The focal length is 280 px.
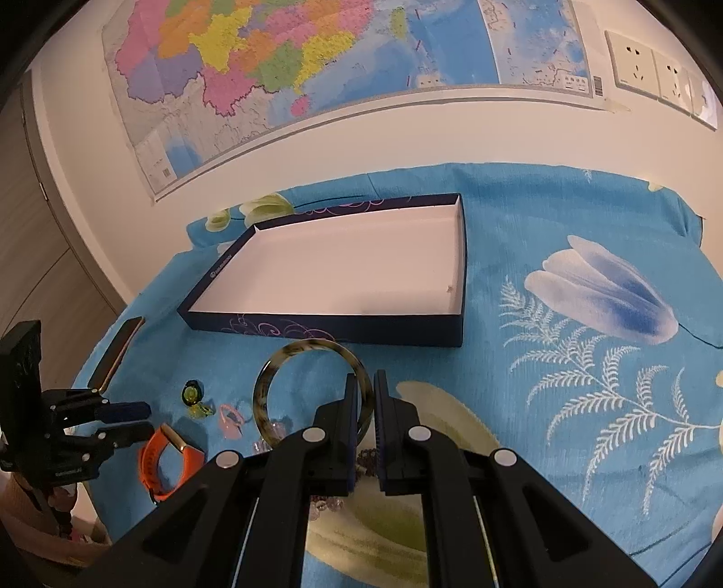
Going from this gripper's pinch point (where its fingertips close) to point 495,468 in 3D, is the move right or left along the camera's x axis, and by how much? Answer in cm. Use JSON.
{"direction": "right", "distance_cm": 3.6}

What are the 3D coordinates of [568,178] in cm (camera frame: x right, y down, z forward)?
(26.9, -17.6, 25.8)

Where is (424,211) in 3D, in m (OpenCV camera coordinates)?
(0.070, -0.116, 0.299)

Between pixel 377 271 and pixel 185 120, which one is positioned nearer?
pixel 377 271

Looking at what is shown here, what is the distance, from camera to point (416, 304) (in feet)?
0.71

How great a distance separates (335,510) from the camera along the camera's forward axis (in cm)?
12.3

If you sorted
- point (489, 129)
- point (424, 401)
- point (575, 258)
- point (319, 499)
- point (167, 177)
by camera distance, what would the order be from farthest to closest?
1. point (167, 177)
2. point (489, 129)
3. point (575, 258)
4. point (424, 401)
5. point (319, 499)

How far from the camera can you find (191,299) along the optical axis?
28.6cm

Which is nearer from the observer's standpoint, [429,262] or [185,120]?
[429,262]

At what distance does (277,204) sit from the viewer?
43.4 cm

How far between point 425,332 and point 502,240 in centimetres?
14.7

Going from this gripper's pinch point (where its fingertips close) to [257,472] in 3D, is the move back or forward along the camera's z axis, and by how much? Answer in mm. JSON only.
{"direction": "back", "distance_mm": 62}

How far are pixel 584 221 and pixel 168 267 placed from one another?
2.342ft

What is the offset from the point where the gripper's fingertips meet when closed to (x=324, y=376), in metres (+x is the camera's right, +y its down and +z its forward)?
(-0.029, 0.009, 0.063)

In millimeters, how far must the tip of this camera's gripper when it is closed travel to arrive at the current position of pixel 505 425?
83

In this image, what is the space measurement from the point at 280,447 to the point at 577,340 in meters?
0.19

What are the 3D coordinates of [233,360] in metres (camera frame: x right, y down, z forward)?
(-0.117, 0.043, 0.230)

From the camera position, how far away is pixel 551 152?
0.848 ft

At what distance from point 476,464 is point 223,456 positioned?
7.6cm

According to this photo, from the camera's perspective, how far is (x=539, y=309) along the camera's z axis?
7.02 inches

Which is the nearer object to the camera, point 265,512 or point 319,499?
point 265,512

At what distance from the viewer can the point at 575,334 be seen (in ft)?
0.50

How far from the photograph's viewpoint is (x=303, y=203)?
1.363 feet

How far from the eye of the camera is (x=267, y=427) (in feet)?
0.41

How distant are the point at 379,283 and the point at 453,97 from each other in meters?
0.26

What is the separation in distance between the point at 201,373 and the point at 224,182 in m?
0.40

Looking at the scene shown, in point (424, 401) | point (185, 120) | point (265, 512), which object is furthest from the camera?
point (185, 120)
